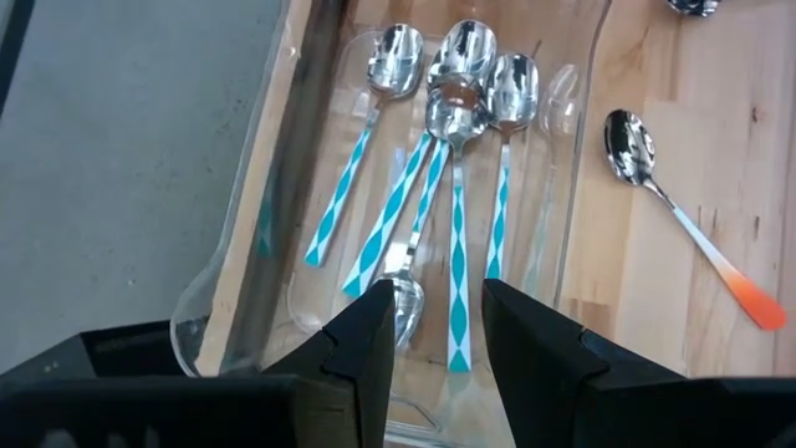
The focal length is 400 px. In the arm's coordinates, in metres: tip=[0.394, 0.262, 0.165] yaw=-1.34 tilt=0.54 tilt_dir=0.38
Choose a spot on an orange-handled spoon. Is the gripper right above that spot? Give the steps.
Orange-handled spoon: at (628, 141)
Going straight down, the gripper lands at: (439, 301)
Gap right in the picture ≈ 0.123 m
Gap up in the picture ≈ 0.099 m
Picture right, in the arm's axes = (cos(yaw), sin(yaw)) = (cos(-1.34), sin(-1.34)) = (0.229, -0.973)
Picture up, in the arm's axes = (-sin(yaw), cos(yaw)) = (0.973, 0.229)
Move = gap right × picture right + gap up × picture up = 0.123 × (0.229, -0.973) + 0.099 × (0.973, 0.229) = (0.124, -0.097) m
New position = tip + move = (0.394, 0.262) + (0.124, -0.097) = (0.518, 0.165) m
Distance to move = √(0.124² + (-0.097)²) = 0.157 m
Lined up (within 0.02 m)? 0.157 ≥ 0.02, so no
